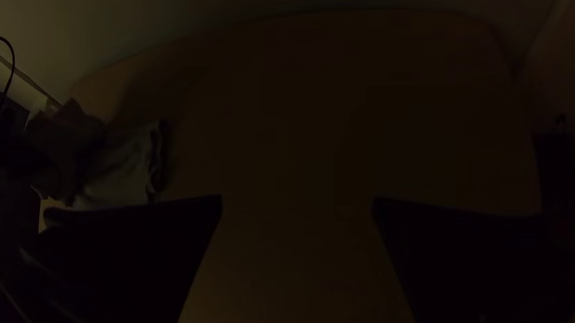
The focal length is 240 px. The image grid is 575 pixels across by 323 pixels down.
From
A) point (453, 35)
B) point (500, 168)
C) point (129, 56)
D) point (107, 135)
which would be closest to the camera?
point (500, 168)

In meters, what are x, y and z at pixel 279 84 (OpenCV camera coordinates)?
(-0.012, -0.108, 0.327)

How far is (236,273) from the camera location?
26.6cm

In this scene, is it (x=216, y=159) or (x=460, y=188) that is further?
(x=216, y=159)

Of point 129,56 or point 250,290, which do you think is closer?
point 250,290

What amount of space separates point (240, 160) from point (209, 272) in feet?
0.503

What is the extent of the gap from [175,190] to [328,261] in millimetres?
227

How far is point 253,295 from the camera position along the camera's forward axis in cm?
25.3

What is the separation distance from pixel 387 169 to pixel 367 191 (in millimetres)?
35

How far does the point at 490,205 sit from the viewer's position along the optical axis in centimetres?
21.0

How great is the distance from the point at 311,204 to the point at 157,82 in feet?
1.222

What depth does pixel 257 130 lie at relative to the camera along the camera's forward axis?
1.030ft

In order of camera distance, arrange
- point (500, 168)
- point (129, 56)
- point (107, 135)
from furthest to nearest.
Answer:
point (129, 56) > point (107, 135) > point (500, 168)

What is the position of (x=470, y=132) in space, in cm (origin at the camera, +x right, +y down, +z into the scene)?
(23.3, -3.2, 24.1)

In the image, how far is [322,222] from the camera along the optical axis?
26.1cm

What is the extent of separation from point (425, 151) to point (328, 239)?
153mm

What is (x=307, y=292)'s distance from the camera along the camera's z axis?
0.242 metres

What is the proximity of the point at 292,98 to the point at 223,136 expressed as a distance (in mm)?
108

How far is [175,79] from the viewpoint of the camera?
0.392 metres

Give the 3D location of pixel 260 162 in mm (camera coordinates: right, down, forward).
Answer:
(-34, 2, 299)

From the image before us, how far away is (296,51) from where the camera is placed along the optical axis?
34.0cm

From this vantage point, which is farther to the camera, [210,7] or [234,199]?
[210,7]

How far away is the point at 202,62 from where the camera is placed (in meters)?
0.385
